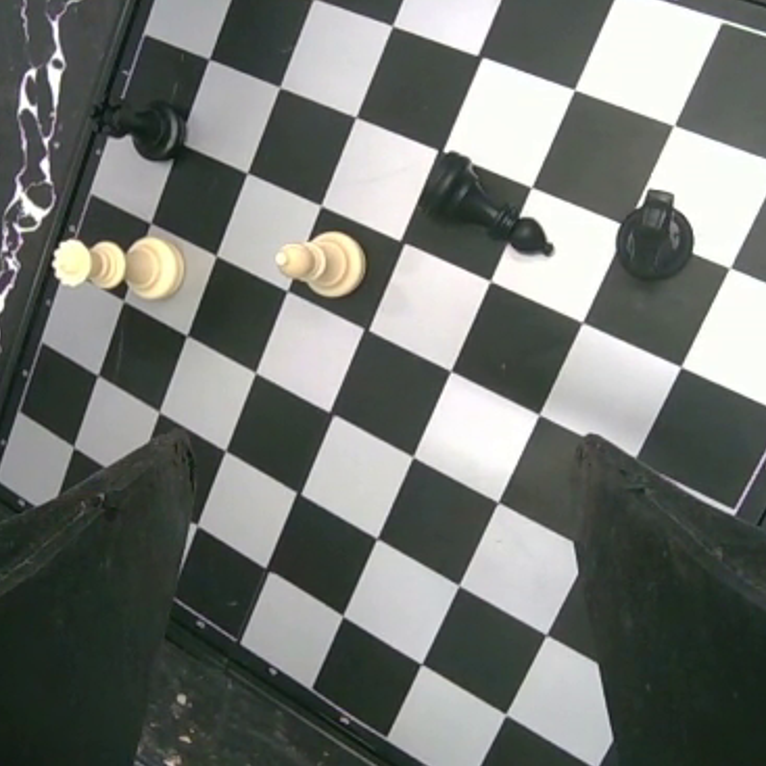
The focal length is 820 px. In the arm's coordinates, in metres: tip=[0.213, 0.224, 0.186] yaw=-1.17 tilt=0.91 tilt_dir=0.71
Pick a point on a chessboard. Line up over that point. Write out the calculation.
Chessboard: pixel (345, 36)
Spot straight below the gripper: (540, 400)
Gap right in the picture ≈ -0.073 m
Gap up in the picture ≈ 0.136 m
Picture right, in the arm's axes = (cos(yaw), sin(yaw)) = (cos(-1.17), sin(-1.17)) = (0.390, -0.921)
Picture up, in the arm's axes = (-sin(yaw), cos(yaw)) = (0.921, 0.390)
Move = gap right × picture right + gap up × picture up = -0.073 × (0.390, -0.921) + 0.136 × (0.921, 0.390) = (0.097, 0.120) m
Target = tip + move = (0.213, 0.224) + (0.097, 0.120) = (0.310, 0.344) m
Distance to move = √(0.097² + 0.120²) = 0.154 m
Already lined up (within 0.02 m)? 0.154 ≥ 0.02, so no
